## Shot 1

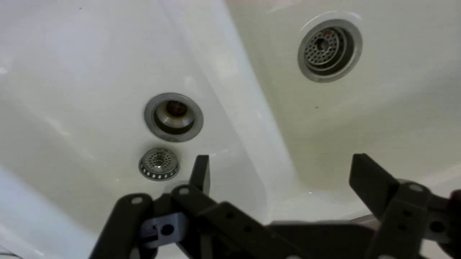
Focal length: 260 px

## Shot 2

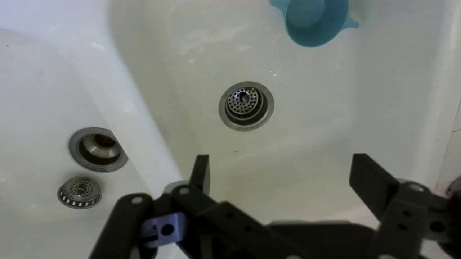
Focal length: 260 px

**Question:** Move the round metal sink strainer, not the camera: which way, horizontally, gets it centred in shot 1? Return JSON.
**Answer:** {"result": "right"}

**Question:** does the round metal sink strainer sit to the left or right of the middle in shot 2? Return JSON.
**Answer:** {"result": "left"}

